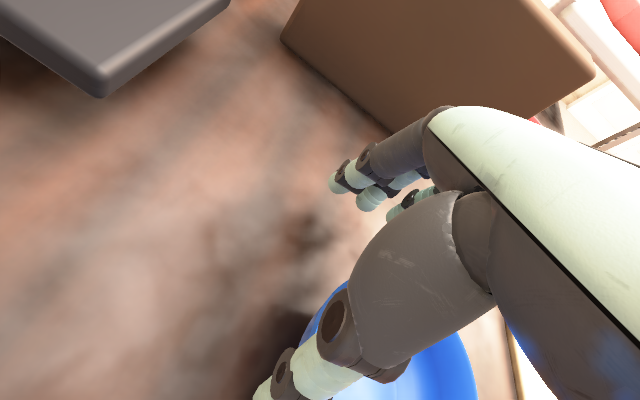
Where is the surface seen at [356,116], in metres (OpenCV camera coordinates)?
(0.030, -0.068, 0.287)

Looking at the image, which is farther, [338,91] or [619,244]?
[338,91]

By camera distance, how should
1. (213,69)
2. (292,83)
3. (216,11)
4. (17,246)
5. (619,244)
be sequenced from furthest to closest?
(292,83) > (213,69) > (216,11) > (17,246) > (619,244)

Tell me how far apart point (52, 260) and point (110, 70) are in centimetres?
7.8

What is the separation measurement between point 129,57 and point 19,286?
96 millimetres

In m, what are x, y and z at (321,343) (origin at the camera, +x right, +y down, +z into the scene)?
(0.000, 0.041, 0.100)

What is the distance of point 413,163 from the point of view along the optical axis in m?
0.138

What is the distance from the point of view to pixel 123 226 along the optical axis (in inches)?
6.20

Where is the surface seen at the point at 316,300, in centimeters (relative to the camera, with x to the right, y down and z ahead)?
(-0.2, 5.5, 19.4)

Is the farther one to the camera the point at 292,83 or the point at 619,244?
the point at 292,83

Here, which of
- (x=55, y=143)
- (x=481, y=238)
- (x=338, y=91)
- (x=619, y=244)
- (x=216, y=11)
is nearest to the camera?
(x=619, y=244)

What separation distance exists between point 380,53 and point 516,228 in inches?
8.69

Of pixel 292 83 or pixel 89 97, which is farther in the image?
pixel 292 83

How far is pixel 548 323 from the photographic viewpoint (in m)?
0.052

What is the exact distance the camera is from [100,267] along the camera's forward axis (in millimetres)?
146

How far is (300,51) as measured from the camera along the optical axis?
0.272 metres

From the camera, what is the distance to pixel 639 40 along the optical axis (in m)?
0.509

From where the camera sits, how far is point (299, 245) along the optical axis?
20.3 centimetres

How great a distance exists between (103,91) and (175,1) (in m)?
0.060

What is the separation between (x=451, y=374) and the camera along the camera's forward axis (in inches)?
7.25

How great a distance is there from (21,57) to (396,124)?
23.9cm

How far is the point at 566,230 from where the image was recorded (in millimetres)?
54

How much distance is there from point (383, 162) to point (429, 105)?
0.474 feet
